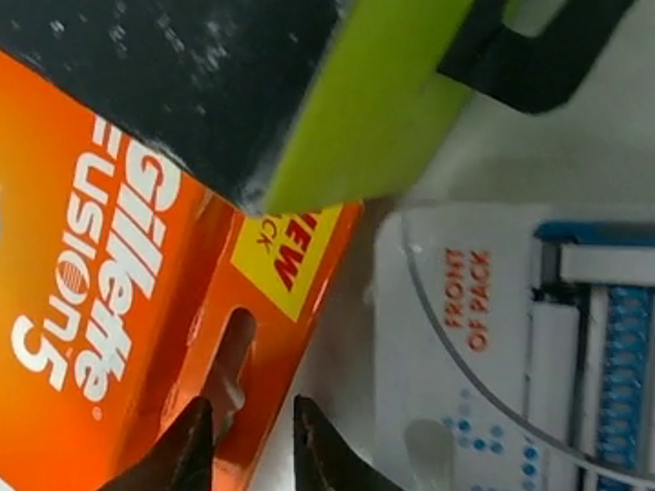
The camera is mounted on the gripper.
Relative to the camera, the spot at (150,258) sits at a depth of 5.1 inches.
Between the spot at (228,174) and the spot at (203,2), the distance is 0.8 inches.
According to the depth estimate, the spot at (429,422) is 4.5 inches from the camera.
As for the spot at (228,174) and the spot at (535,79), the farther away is the spot at (535,79).
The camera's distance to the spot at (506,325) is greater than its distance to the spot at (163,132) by 0.8 inches.
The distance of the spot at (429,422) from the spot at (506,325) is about 0.8 inches.
